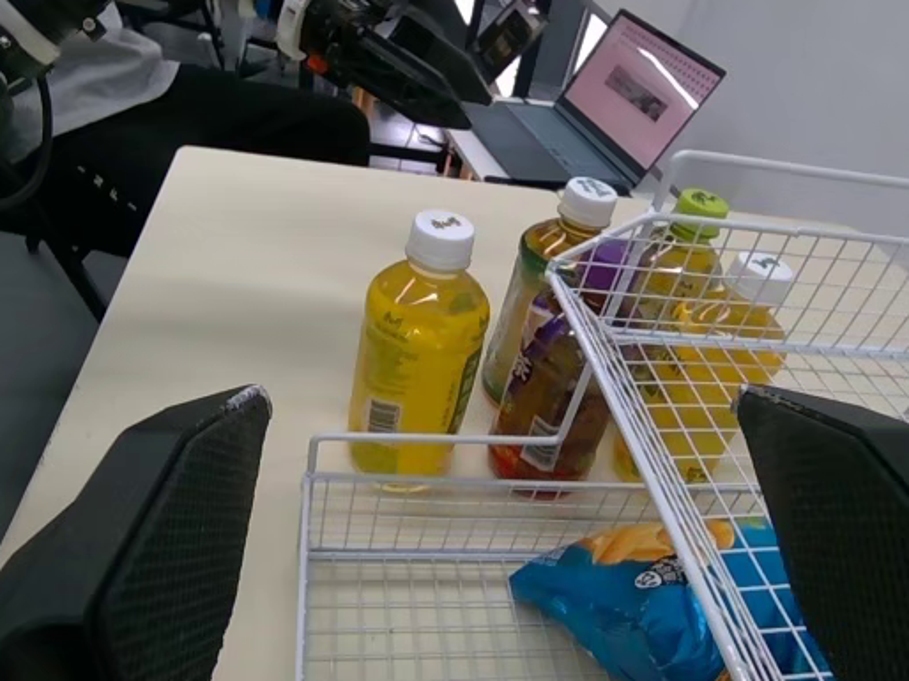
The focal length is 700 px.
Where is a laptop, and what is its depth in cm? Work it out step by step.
Pixel: (641, 84)
Edge pixels: (507, 175), (699, 55)
Size in the image = sqrt((699 - 507)**2 + (175 - 55)**2) = 226 px
Real size ~ 35.4 cm
Distance = focal length * real size / size in the image = 700 * 35.4 / 226 = 109.6 cm
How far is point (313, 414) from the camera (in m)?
0.41
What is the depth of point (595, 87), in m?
1.20
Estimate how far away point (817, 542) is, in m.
0.08
